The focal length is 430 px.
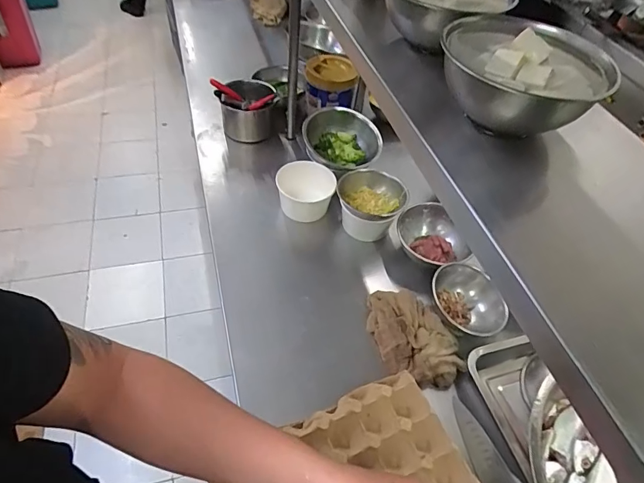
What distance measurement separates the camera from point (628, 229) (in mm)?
600

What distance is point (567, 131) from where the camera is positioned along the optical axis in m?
0.515

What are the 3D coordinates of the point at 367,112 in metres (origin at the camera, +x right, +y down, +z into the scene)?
(0.140, -0.392, 1.305)

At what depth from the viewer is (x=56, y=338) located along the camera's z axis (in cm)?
36.0

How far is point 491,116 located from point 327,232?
22.71 inches

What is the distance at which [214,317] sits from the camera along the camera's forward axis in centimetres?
180.8

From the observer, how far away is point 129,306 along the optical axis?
185.1 centimetres

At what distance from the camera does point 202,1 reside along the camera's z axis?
6.322 ft

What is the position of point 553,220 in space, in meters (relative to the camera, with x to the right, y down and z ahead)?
(0.339, -0.030, 0.629)

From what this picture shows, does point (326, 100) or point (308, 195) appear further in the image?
point (326, 100)

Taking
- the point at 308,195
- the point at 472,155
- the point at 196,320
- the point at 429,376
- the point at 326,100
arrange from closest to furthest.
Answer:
1. the point at 472,155
2. the point at 429,376
3. the point at 308,195
4. the point at 326,100
5. the point at 196,320

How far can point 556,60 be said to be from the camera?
1.408 feet

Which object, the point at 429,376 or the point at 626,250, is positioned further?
the point at 429,376

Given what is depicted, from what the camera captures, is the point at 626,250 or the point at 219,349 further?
the point at 219,349

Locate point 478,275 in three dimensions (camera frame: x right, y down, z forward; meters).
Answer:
(0.299, 0.064, 0.823)

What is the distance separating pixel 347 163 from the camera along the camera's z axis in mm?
1058

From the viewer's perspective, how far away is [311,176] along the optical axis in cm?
100.1

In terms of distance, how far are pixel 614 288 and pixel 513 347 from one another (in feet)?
0.714

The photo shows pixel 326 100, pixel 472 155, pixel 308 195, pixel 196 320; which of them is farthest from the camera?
pixel 196 320

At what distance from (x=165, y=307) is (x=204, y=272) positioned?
220mm

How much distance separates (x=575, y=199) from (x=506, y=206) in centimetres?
13.7

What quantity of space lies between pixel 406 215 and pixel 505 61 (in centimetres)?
57.1

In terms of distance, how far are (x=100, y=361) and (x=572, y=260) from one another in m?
0.639
